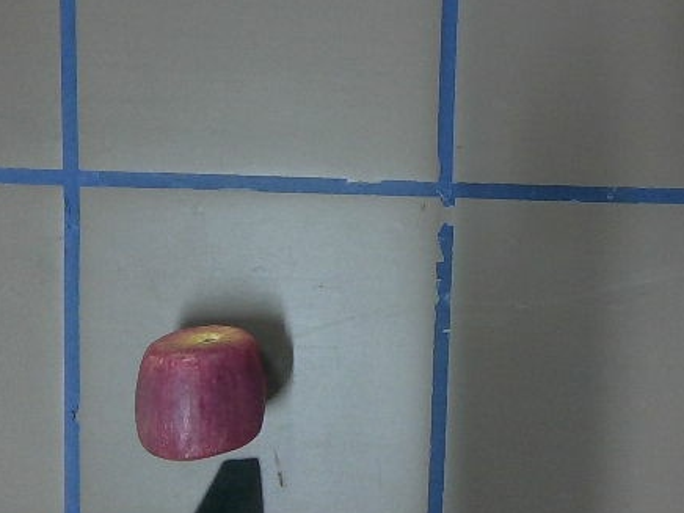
Input: Is the red apple at [201, 392] beyond where the jaws end up after a 10 centimetres advance along their pointing direction? Reply YES or NO.
Output: YES
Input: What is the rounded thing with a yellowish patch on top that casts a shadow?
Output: It looks like a red apple.
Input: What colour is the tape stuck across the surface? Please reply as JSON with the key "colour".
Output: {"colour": "blue"}
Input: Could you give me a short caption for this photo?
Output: A lone apple on a taped grid
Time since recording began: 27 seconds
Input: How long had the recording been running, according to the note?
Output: 27 seconds
